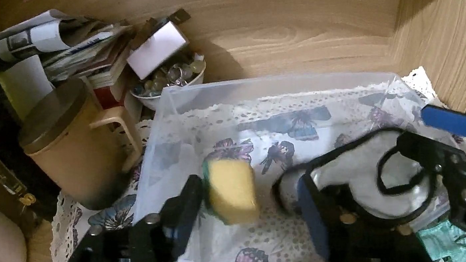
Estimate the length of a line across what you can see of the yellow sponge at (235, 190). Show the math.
Actual size ≈ 2.7 cm
Edges: (208, 194), (254, 188)
Size in the image = √((254 - 208)² + (194 - 188)²) = 46 px
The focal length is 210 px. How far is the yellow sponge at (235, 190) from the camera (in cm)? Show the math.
Distance from the camera = focal length · actual size / size in the image = 210 · 2.7 / 46 = 12.3 cm
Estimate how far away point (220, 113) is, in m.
0.206
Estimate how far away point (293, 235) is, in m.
0.148
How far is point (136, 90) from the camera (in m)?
0.214
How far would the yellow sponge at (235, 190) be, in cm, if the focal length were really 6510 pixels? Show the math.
Distance from the camera = focal length · actual size / size in the image = 6510 · 2.7 / 46 = 382.1 cm
